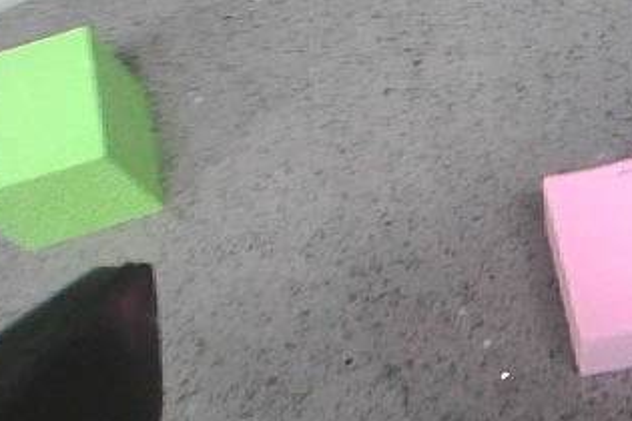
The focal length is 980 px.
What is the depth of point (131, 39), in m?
0.465
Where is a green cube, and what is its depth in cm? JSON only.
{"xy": [47, 119], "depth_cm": 38.0}
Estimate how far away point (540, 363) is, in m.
0.377
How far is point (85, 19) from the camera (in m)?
0.473
